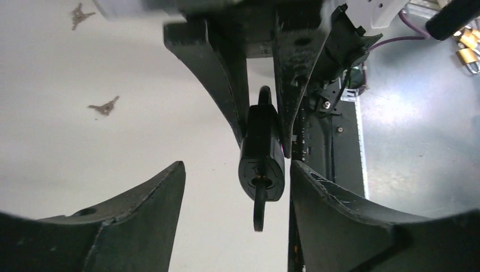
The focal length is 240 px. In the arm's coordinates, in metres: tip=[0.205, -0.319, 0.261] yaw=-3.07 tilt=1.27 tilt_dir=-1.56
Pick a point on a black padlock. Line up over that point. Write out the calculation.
Black padlock: at (262, 160)
Where the gripper would land: (237, 165)
Offset right in the image ≈ 0.013 m
Offset up in the image ≈ 0.001 m
Image right, in the arm's axes = (cos(yaw), sin(yaw)) = (cos(-3.07), sin(-3.07)) = (-0.997, -0.072)
Image up, in the arm's axes = (-sin(yaw), cos(yaw)) = (0.072, -0.997)
Move = offset right × image right + offset up × image up = 0.013 × (-0.997, -0.072) + 0.001 × (0.072, -0.997) = (-0.013, -0.002) m
Goal = tip + move = (0.205, -0.319) + (-0.013, -0.002) = (0.192, -0.321) m
Length of the move = √((-0.013)² + (-0.002)²) = 0.013 m
Lined up before the move (within 0.02 m)? 0.013 < 0.02, so yes
